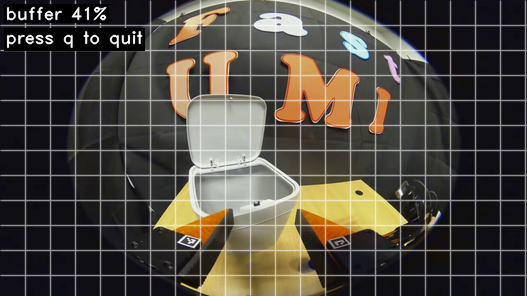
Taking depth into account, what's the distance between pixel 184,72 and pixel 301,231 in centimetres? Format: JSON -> {"answer_cm": 64.6}
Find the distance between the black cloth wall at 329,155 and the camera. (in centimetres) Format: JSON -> {"answer_cm": 63.1}
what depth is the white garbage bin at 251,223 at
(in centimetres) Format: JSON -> {"answer_cm": 21.9}
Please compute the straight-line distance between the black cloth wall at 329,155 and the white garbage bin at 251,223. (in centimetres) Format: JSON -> {"answer_cm": 56.9}
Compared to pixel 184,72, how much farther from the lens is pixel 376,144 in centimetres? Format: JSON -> {"answer_cm": 24.6}
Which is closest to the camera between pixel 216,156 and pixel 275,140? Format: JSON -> {"answer": "pixel 216,156"}
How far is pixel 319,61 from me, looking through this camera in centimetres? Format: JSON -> {"answer_cm": 37.9}
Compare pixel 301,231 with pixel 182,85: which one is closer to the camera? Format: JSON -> {"answer": "pixel 301,231"}
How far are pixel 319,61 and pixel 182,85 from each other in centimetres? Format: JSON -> {"answer_cm": 57.6}
